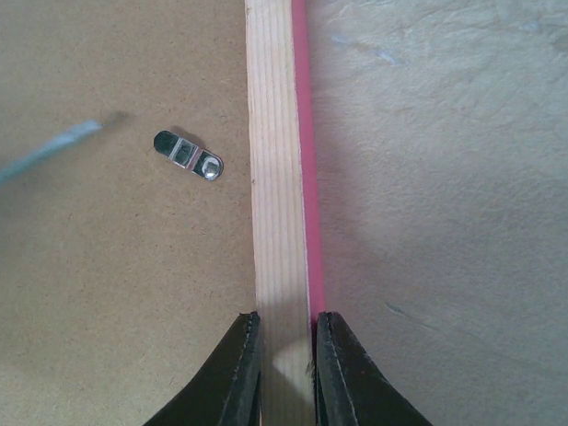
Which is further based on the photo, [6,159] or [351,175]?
[6,159]

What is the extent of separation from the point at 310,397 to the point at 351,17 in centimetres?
11.0

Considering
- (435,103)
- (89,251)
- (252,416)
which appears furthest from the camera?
(89,251)

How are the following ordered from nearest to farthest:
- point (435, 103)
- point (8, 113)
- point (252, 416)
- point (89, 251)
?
1. point (252, 416)
2. point (435, 103)
3. point (89, 251)
4. point (8, 113)

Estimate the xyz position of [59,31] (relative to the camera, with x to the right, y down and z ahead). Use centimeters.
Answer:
(-8.9, -7.2, 14.2)

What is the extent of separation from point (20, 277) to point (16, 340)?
23mm

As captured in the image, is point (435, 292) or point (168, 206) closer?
point (435, 292)

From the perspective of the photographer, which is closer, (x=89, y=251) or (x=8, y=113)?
(x=89, y=251)

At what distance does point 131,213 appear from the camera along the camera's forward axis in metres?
0.123

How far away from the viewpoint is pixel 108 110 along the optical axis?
131 mm

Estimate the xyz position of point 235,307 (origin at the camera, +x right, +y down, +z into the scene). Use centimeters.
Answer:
(-1.5, 2.9, 11.0)

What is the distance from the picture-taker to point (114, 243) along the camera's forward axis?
0.405ft

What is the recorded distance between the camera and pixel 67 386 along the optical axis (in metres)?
0.123

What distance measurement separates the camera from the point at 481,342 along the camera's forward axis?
0.305ft

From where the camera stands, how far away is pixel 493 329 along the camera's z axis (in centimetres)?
9.2

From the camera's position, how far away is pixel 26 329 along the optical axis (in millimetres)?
131

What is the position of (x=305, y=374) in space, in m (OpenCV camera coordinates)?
(0.005, 0.037, 0.083)

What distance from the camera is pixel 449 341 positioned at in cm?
9.5

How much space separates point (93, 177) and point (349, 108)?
0.304 feet

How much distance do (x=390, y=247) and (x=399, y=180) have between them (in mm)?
19

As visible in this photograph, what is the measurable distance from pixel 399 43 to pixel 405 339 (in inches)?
3.43

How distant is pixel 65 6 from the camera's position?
0.143 m

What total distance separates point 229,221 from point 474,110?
0.079 meters
